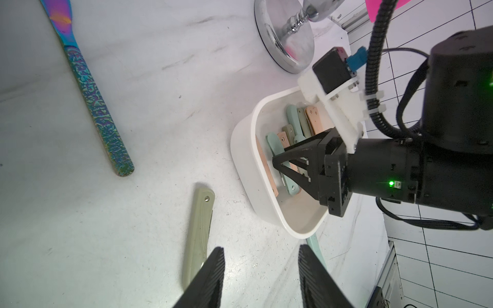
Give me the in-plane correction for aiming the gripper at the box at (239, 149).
Needs 17 millimeters left and 6 millimeters up to point at the box at (239, 149).
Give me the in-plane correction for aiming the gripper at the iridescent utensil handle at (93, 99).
Needs 132 millimeters left and 62 millimeters up to point at the iridescent utensil handle at (93, 99).
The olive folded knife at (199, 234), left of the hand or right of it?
Going by the photo, left.
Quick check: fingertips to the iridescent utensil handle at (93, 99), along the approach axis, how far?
Approximately 83 millimeters.
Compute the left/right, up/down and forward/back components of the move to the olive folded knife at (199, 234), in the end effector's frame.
In gripper coordinates, the offset from the fingertips to the olive folded knife at (199, 234) is 57 millimeters left, 61 millimeters down and 61 millimeters forward.
